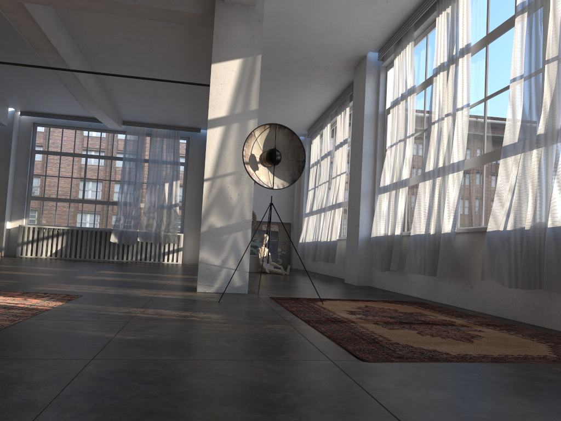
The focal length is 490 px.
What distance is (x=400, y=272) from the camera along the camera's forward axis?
6985mm

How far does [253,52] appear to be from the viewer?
19.3ft

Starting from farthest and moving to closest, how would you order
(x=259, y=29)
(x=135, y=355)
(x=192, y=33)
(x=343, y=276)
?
1. (x=343, y=276)
2. (x=192, y=33)
3. (x=259, y=29)
4. (x=135, y=355)

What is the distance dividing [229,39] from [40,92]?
25.6 feet

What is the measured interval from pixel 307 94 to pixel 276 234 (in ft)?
17.3

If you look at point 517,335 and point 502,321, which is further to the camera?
point 502,321

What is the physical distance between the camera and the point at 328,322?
362 centimetres

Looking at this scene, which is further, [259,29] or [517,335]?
[259,29]

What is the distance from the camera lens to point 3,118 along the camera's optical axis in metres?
12.7

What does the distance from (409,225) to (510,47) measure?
2.86 m

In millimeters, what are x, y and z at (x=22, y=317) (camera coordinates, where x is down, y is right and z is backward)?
(630, -1832, -3187)

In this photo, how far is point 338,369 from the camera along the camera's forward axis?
220 cm

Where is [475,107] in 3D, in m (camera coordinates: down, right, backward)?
(-1.28, 1.98, -5.49)

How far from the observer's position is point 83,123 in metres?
13.9

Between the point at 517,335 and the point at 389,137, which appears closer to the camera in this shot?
the point at 517,335

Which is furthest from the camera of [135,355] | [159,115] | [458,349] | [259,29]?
[159,115]

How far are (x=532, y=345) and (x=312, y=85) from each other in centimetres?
794

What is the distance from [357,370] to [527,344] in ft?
4.90

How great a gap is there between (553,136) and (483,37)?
197 centimetres

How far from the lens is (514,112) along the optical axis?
451 centimetres

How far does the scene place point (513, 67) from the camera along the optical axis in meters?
4.58

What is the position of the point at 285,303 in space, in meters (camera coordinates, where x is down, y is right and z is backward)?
(0.81, -0.16, -4.76)

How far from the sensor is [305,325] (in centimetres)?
345
